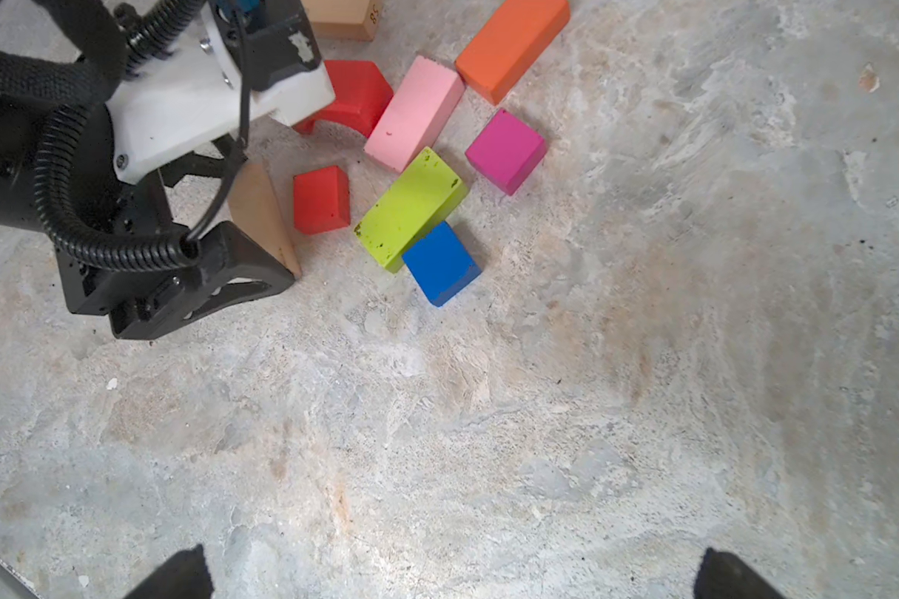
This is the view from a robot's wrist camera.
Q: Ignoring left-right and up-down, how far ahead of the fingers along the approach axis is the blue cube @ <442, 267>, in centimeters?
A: Around 17.3 centimeters forward.
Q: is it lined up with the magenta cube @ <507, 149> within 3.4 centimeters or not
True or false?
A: False
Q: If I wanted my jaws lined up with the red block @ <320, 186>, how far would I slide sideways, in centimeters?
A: From here, 7.2 centimeters left.
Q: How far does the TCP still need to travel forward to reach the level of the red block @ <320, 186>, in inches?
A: That'd be 8.8 inches.
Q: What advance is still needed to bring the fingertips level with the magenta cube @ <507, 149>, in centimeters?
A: 19.9 centimeters.
